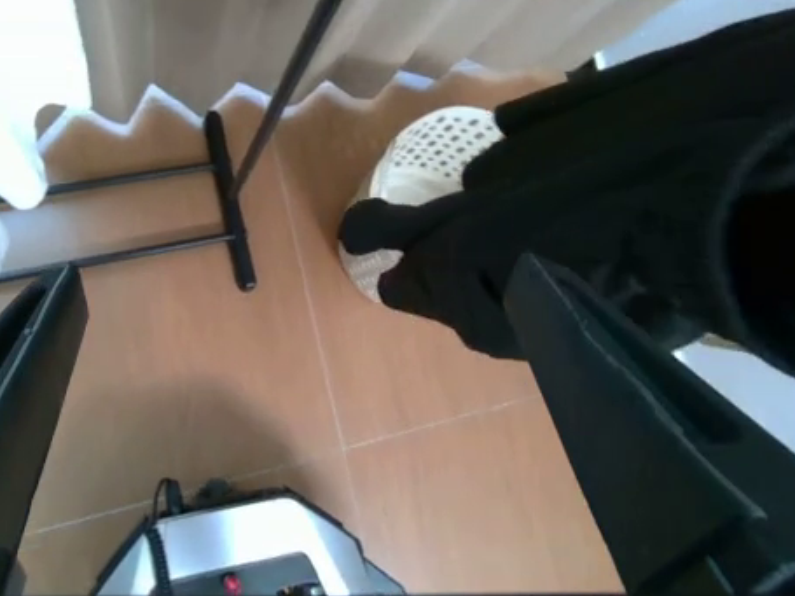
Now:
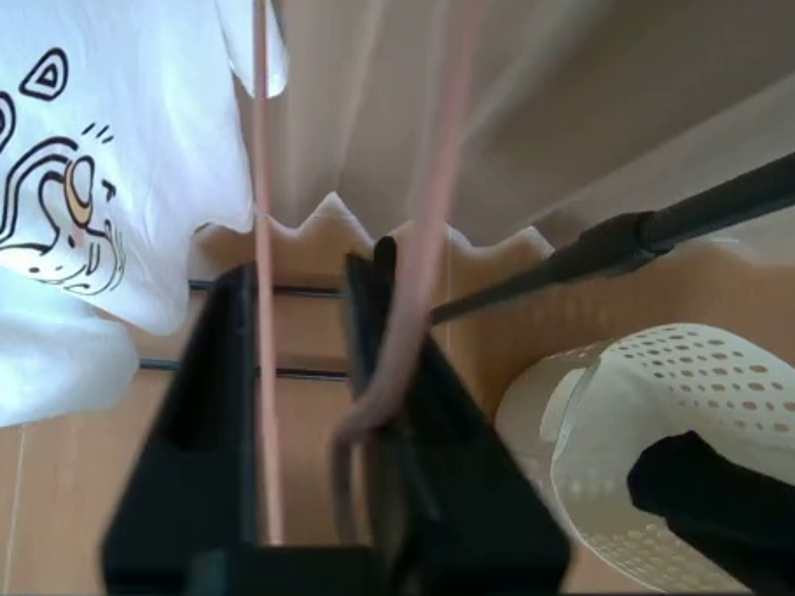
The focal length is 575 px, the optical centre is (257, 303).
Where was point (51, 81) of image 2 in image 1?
out of view
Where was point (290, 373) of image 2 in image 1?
[157, 252]
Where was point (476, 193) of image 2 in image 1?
[274, 44]
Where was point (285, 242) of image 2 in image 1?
[117, 140]
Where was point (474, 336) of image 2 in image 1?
[301, 184]
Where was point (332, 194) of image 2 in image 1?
[152, 86]
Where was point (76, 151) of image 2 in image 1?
out of view
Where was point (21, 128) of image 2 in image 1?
out of view
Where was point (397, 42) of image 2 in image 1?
out of view
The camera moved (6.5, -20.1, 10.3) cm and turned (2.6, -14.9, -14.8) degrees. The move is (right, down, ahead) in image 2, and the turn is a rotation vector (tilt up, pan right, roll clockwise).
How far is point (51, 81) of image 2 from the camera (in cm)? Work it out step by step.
Match in image 1: out of view, so can't triangulate
Depth by eye: about 32.0 cm
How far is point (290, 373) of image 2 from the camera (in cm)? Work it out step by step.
Match in image 1: (157, 252)
Lens distortion: small
Corrected for the turn = (157, 252) rotated by (-2.6, 14.9, 14.8) degrees = (319, 274)
Disparity in y = 274 - 373 = -99 px
Pixels from centre = 274 - 303 = -29 px
Depth = (focal length * move down - pixels from centre * move ahead) / disparity = (575 * (-20.1) - (-29) * 10.3) / (-99) = (-11557.5 - (-298.7)) / (-99) = -11258.8 / (-99) = 113.7 cm
